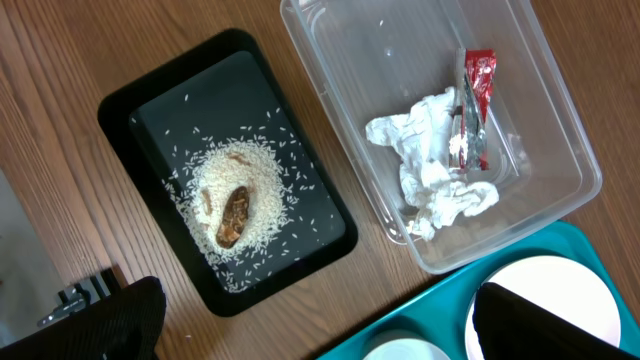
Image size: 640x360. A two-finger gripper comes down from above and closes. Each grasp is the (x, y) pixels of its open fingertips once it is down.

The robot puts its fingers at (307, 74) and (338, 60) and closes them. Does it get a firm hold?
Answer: Yes

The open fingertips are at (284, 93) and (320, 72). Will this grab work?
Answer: No

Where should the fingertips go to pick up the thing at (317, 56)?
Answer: [[309, 70], [335, 59]]

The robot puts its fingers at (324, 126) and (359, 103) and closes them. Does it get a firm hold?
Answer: Yes

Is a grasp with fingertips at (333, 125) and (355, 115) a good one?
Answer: Yes

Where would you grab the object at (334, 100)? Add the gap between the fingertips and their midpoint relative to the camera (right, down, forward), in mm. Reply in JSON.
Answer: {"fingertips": [[325, 111], [351, 101]], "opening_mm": 32, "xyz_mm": [20, -85, 373]}

